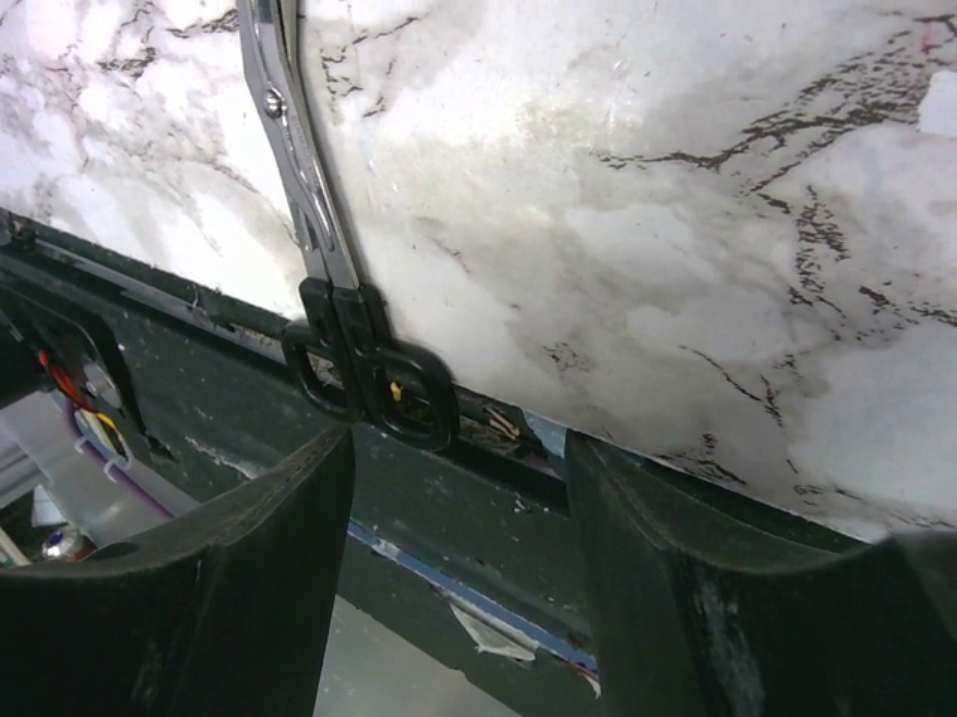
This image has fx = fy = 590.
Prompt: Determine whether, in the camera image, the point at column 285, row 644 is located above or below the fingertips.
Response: below

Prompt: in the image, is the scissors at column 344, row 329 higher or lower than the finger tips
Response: higher

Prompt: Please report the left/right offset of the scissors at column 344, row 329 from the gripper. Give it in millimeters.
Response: 29 mm left

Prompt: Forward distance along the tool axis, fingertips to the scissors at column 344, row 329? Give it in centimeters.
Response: roughly 2.4 cm

